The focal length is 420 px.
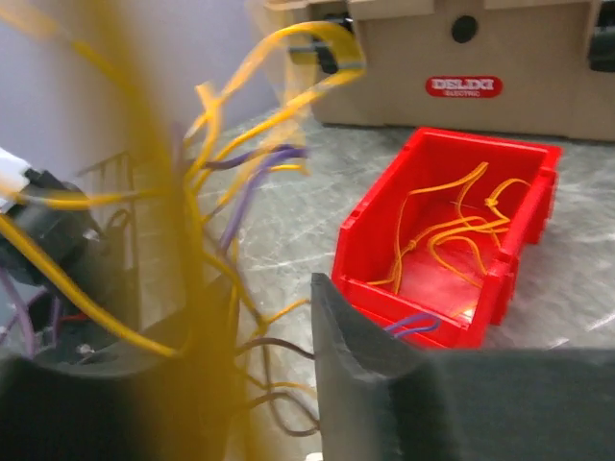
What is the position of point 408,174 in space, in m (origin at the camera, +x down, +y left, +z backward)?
(-0.050, -0.090, -0.376)

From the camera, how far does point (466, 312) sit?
0.333 m

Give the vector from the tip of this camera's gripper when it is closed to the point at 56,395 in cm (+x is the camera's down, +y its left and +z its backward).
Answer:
(-0.2, 1.2, 11.0)

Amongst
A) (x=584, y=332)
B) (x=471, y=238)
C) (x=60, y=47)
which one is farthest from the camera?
(x=60, y=47)

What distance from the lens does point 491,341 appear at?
31.6cm

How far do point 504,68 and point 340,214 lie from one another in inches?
8.43

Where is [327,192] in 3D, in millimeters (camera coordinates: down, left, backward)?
(-44, -22, -486)

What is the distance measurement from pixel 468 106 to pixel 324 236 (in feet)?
0.701

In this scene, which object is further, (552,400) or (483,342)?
(483,342)

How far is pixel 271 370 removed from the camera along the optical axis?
34.3cm

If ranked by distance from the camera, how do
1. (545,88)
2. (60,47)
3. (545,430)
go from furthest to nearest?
(60,47) → (545,88) → (545,430)

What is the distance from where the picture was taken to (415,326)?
0.982 feet

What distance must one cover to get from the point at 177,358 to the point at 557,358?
0.194 ft

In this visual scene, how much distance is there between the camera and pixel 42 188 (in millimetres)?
356

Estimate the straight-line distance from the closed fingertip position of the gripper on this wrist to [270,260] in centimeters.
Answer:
28.4

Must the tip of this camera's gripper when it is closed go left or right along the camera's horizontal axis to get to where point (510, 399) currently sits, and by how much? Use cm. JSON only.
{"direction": "right", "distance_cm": 2.7}

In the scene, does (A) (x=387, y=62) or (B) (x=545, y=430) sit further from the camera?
(A) (x=387, y=62)

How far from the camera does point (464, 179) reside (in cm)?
38.3

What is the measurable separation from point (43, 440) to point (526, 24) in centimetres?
44.0

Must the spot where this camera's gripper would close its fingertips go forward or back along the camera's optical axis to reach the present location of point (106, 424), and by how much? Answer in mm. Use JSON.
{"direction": "back", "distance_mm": 100}

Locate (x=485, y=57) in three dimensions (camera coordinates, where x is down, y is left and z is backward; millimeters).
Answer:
(-168, -172, -408)

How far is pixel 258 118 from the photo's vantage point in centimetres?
65.5

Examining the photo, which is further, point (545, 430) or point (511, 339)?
point (511, 339)

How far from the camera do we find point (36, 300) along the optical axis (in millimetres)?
465

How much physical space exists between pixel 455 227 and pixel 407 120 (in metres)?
0.176

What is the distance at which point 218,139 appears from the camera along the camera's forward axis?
639mm

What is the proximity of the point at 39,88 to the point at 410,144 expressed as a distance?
20.48 inches
